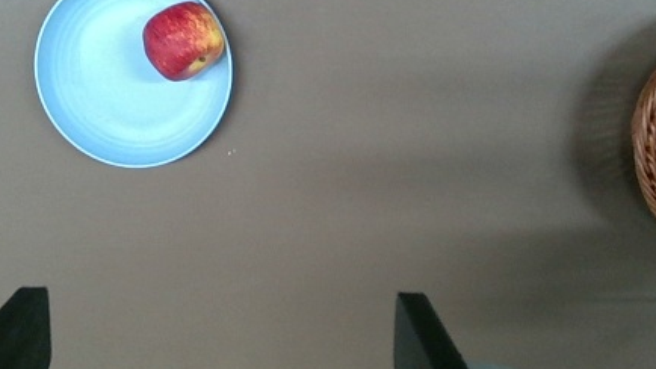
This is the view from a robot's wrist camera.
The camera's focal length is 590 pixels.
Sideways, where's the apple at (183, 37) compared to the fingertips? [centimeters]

left by 6 cm

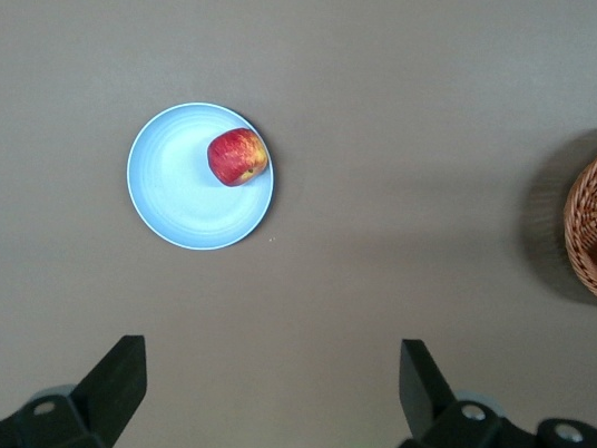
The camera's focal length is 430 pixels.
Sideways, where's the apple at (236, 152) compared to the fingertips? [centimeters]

left by 7 cm

